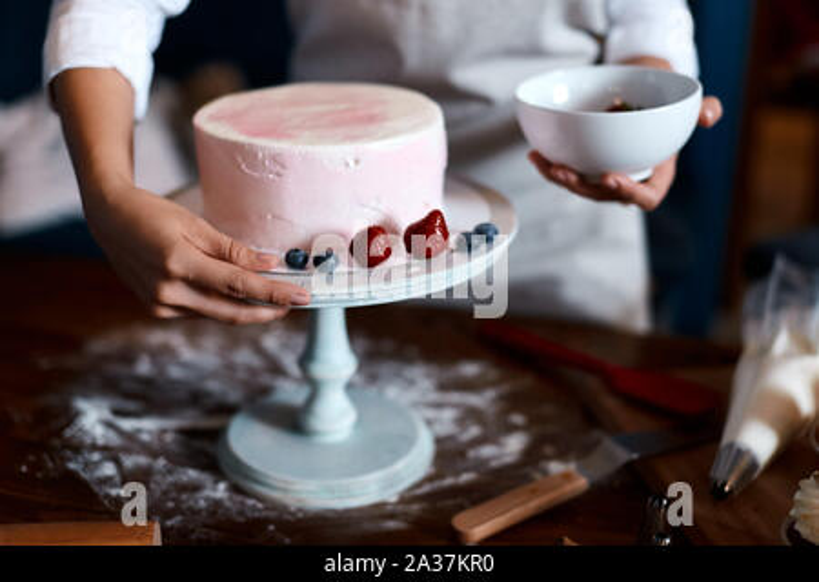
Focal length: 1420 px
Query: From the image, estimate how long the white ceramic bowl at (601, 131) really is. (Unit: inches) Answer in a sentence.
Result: From one end to the other, the white ceramic bowl at (601, 131) is roughly 5.0 inches.
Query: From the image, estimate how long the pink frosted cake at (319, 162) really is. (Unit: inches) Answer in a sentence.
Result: From one end to the other, the pink frosted cake at (319, 162) is roughly 6.8 inches.
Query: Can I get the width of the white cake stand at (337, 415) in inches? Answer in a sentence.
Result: For the white cake stand at (337, 415), the width is 10.4 inches.
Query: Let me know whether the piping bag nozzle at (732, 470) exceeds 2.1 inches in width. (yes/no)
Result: No
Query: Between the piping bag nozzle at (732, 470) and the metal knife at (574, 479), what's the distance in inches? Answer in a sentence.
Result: Measured point to point, the piping bag nozzle at (732, 470) and the metal knife at (574, 479) are 4.4 inches apart.
